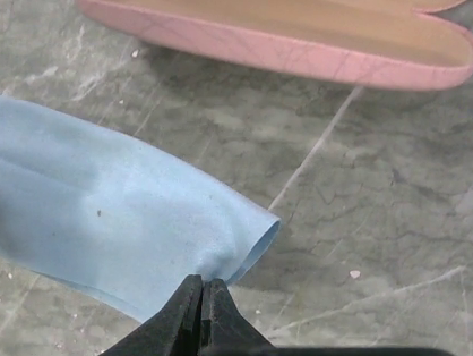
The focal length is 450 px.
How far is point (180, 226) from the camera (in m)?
0.164
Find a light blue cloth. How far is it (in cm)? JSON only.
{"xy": [71, 198], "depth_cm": 17.8}
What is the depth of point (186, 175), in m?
0.168
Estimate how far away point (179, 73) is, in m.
0.214
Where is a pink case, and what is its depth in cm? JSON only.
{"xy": [343, 23], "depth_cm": 19.3}
